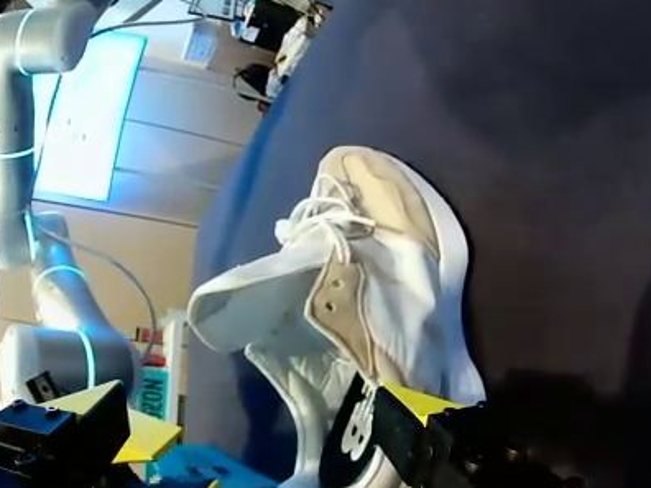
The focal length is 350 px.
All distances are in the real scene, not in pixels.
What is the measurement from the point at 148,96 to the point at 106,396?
283.5 cm

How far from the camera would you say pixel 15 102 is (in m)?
0.362

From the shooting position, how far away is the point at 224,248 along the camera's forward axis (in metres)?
0.751

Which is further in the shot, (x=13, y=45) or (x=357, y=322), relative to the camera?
(x=13, y=45)

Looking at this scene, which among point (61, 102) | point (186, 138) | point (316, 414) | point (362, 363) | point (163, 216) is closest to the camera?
point (362, 363)

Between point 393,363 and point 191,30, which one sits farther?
point 191,30

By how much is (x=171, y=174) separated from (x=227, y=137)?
59.7 cm

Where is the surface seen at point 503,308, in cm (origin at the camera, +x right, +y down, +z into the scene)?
(11.1, 3.7, 19.1)

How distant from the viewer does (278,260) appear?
0.574 ft

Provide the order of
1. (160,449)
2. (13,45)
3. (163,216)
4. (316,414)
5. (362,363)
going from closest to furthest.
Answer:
(160,449) → (362,363) → (316,414) → (13,45) → (163,216)

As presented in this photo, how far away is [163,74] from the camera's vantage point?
241.7 centimetres

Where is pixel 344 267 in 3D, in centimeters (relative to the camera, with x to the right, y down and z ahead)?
(1.0, 1.2, 17.8)

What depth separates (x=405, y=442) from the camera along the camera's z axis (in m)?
0.079

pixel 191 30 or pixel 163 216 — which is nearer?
pixel 163 216

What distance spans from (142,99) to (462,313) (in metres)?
2.775

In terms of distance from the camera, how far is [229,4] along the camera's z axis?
7.376 feet

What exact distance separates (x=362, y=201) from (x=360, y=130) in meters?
0.160

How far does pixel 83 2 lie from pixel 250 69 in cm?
240.8

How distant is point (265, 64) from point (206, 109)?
641 mm

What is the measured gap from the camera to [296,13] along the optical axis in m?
2.213

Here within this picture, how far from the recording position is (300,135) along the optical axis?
497 millimetres

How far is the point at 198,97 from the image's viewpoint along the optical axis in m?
2.545

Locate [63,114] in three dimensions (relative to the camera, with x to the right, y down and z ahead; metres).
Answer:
(-1.451, -0.786, 1.472)
